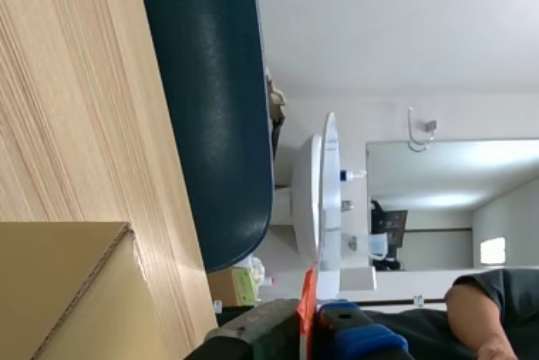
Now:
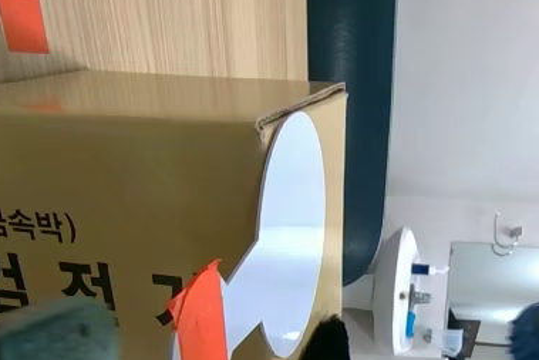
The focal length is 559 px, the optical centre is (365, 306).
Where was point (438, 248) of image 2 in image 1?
[354, 150]
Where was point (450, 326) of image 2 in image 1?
[374, 229]
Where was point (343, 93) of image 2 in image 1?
[128, 236]
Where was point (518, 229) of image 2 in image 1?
[432, 123]
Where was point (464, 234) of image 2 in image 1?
[378, 133]
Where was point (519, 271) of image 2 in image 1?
[438, 161]
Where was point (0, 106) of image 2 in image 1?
out of view
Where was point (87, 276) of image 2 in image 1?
out of view
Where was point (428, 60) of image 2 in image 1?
out of view
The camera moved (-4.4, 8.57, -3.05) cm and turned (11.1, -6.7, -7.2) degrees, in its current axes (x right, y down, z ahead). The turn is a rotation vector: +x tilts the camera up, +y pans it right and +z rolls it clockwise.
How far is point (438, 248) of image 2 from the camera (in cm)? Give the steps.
Match in image 1: (354, 150)
Lens distortion: small
Without the rotation = (354, 150) rotated by (-11.1, 6.7, 7.2) degrees = (431, 265)
Parallax in y = 265 - 248 = 17 px
Pixels from centre = 265 - 306 = -41 px
Depth = (focal length * move down - pixels from centre * move ahead) / parallax = (559 * 8.57 - (-41) * (-3.05)) / 17 = (4790.63 - 125.05) / 17 = 4665.58 / 17 = 274.4 cm
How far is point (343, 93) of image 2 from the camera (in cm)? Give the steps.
Match in image 1: (128, 236)
Lens distortion: small
Without the rotation = (128, 236) rotated by (-11.1, 6.7, 7.2) degrees = (207, 321)
Parallax in y = 321 - 93 = 228 px
Pixels from centre = 321 - 306 = 15 px
Depth = (focal length * move down - pixels from centre * move ahead) / parallax = (559 * 8.57 - 15 * (-3.05)) / 228 = (4790.63 - (-45.75)) / 228 = 4836.38 / 228 = 21.2 cm
